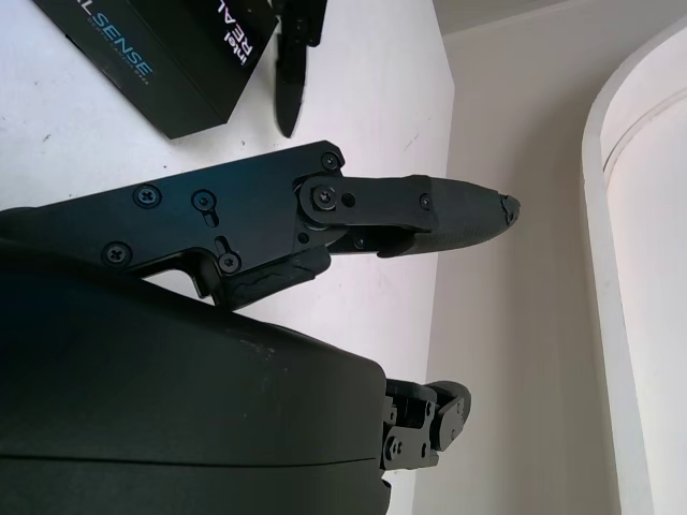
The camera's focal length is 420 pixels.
- dist the point at column 344, row 41 to the box at column 161, row 54: 298 millimetres
- closer one (the point at column 101, row 61, the point at column 600, row 47): The point at column 101, row 61
- proximity winner the point at column 344, row 41 vs the box at column 161, row 54: The box at column 161, row 54
- the point at column 664, row 350 camera depth: 780 millimetres
